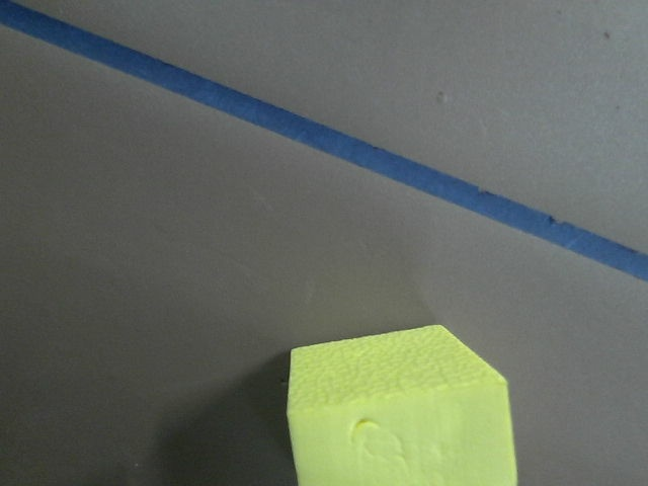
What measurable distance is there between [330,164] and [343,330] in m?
0.066

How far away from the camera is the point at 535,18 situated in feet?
0.611

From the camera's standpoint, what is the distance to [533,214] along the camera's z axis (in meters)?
0.187

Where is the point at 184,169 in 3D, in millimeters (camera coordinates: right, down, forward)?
(-55, -30, 186)

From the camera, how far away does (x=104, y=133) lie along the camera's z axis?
18.5 centimetres

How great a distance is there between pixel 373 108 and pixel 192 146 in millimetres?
73

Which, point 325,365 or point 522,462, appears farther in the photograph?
point 522,462

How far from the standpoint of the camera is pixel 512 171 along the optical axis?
0.613 feet

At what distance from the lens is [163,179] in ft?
0.609

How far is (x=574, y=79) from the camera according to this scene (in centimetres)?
18.7

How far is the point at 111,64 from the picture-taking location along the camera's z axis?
0.185 meters

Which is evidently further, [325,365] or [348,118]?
[348,118]

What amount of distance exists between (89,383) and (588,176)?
0.704 ft

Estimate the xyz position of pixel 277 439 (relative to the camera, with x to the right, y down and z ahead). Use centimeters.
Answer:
(-1.8, 7.7, 18.7)

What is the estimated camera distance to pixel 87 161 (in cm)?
18.5

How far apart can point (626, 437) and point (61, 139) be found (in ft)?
0.837

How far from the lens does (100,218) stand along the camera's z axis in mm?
186

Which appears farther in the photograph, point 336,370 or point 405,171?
point 405,171

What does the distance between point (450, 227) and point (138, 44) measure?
0.143 meters

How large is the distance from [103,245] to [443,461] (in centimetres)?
14.5

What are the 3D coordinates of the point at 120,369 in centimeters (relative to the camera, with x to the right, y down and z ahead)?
(-8.1, 4.9, 18.6)
